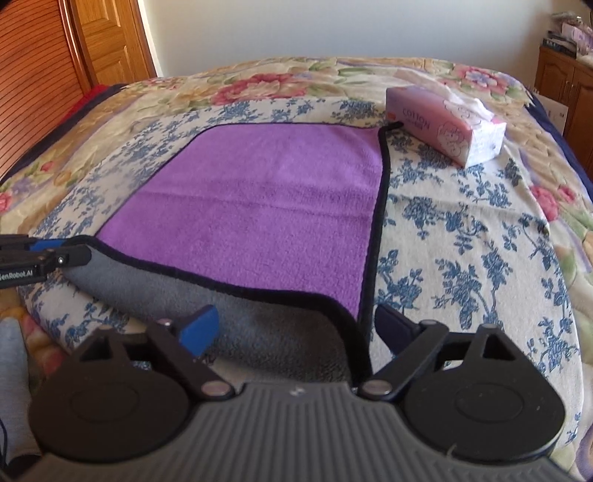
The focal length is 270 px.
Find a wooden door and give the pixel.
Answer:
[108,41]

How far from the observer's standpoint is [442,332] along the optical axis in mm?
80

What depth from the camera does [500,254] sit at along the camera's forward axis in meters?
0.186

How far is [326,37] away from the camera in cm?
120.4

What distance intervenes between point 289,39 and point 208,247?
155.7 cm

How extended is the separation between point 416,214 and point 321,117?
9.65 inches

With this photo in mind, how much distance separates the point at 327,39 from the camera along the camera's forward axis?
1.212 m

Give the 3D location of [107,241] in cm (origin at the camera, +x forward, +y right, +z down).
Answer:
(23.7, -19.9, -0.1)

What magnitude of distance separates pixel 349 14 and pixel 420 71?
88.1 cm

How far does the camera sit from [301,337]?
0.136 metres

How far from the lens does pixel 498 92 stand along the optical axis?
516 mm

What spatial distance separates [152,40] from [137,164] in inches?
70.33

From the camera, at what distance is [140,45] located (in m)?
1.269

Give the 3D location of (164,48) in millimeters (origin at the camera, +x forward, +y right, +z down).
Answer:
(1388, -928, -1352)

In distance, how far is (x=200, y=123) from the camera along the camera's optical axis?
0.442 meters

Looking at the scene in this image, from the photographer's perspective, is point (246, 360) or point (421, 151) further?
point (421, 151)

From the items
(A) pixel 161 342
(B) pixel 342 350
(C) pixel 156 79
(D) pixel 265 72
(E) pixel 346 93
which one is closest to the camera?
(A) pixel 161 342

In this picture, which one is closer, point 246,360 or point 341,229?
point 246,360
